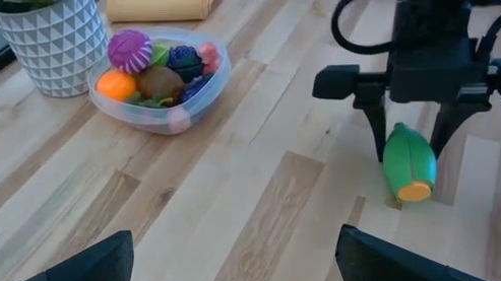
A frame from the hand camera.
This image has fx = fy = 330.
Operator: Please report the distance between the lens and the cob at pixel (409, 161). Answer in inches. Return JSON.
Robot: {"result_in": 12.6}
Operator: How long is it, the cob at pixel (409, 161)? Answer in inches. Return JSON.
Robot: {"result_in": 3.1}
